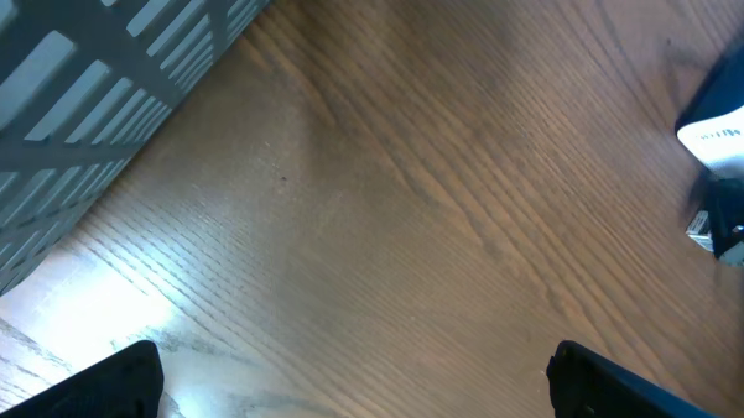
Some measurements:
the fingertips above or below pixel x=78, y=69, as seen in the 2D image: below
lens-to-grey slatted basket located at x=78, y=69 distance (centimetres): 11.1
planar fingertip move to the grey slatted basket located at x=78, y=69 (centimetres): left 7.6 and up 6.2
